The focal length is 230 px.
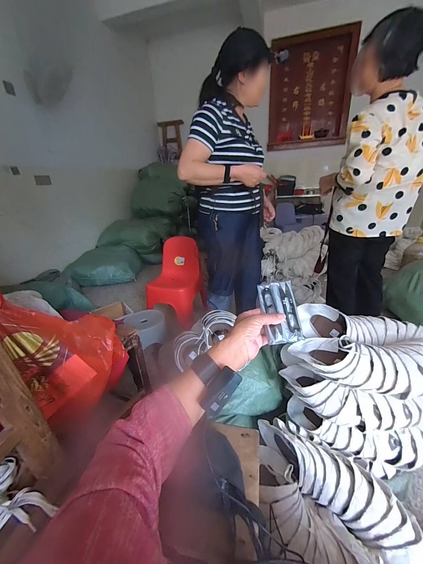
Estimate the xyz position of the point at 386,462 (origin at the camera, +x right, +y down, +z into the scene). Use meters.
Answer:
(0.563, 0.582, 0.754)

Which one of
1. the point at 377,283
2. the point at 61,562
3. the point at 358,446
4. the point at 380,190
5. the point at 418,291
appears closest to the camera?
the point at 61,562

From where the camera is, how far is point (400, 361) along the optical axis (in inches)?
26.90

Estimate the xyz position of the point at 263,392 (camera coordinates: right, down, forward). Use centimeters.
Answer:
(20.8, 44.1, 93.6)

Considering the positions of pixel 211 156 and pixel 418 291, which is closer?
pixel 211 156

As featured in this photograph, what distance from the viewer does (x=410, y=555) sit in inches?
23.28

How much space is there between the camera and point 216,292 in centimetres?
137.7

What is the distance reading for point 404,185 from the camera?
96.5 cm

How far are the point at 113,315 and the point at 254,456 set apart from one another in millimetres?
1462

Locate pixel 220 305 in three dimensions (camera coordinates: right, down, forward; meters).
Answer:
(0.055, 0.141, 1.412)

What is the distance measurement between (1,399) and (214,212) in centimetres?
96.3

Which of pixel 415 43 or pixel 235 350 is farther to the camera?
pixel 415 43

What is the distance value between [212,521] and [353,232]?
3.659 feet

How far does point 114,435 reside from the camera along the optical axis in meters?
0.320

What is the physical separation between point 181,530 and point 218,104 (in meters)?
1.386

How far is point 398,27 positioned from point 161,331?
1687 mm

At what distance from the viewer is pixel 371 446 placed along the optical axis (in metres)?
0.744

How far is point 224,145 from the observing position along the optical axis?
3.373 feet

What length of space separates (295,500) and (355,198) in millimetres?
1118

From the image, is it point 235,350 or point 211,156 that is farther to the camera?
point 211,156

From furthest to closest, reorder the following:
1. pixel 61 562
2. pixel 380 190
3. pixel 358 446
pixel 380 190
pixel 358 446
pixel 61 562

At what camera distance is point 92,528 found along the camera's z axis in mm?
193

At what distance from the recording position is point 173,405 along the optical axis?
1.168 ft
